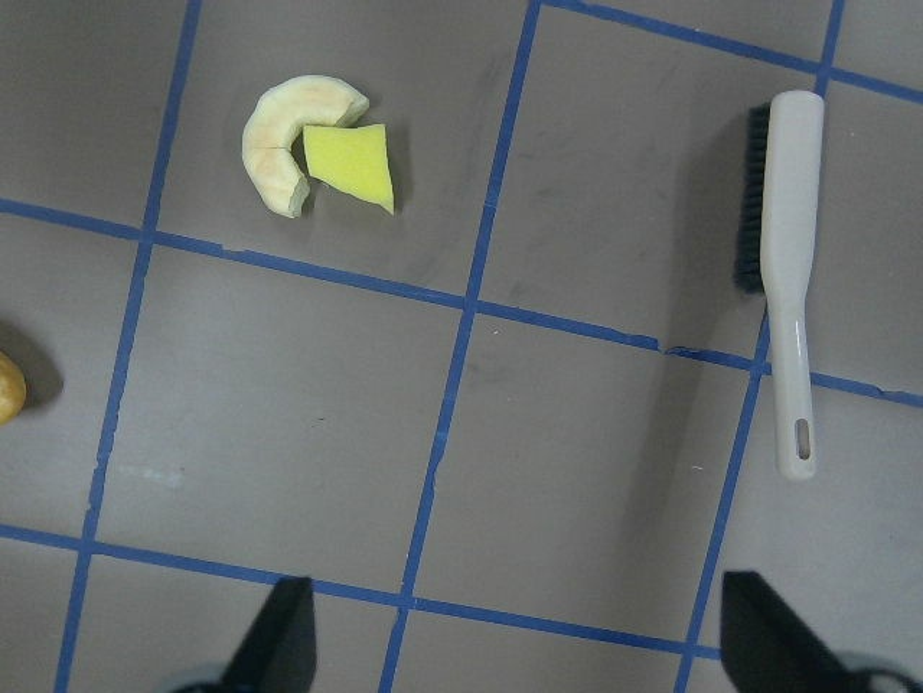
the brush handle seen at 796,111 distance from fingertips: 17.6 inches
